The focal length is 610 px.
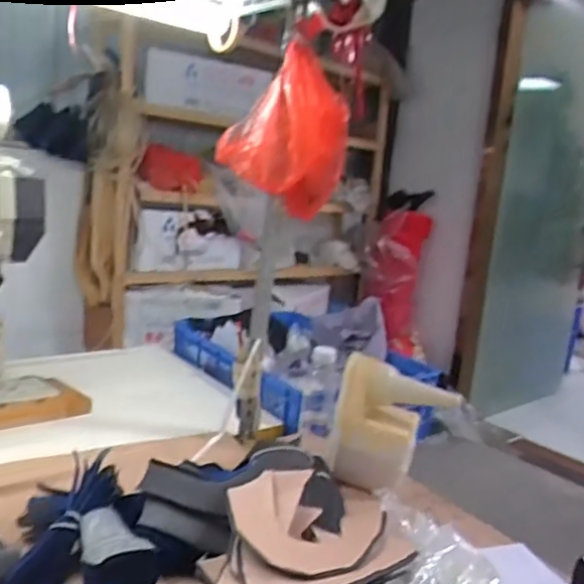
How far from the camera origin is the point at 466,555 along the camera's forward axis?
0.680 metres

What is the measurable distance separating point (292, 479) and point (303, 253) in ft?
7.228

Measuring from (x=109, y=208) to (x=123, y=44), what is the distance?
57.7cm

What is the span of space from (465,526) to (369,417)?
217 millimetres

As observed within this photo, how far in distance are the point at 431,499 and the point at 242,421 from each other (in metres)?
0.340

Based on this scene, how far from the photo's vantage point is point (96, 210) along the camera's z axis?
2231 mm

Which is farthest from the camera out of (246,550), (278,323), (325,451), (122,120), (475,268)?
(475,268)

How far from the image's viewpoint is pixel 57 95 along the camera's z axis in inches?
93.07

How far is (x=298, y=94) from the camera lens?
3.053 feet

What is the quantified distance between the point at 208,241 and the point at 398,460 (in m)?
1.689

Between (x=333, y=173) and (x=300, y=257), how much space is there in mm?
1975

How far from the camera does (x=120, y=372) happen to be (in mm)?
1351

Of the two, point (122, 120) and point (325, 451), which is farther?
point (122, 120)

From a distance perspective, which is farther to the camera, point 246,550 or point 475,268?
point 475,268

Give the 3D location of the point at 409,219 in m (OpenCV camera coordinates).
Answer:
(0.558, -0.347, 2.891)

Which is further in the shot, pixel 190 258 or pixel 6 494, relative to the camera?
pixel 190 258

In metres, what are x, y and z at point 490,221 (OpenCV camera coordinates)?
(0.924, -0.330, 2.822)

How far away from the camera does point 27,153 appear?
2208 millimetres

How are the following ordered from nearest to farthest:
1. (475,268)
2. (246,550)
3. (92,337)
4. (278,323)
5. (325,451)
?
(246,550) → (325,451) → (278,323) → (92,337) → (475,268)

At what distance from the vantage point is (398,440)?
93.9 cm

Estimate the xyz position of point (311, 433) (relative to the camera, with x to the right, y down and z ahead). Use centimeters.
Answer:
(3.3, 23.8, 102.2)

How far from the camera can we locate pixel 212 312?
2.463 meters

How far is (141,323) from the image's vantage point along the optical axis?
2.296m
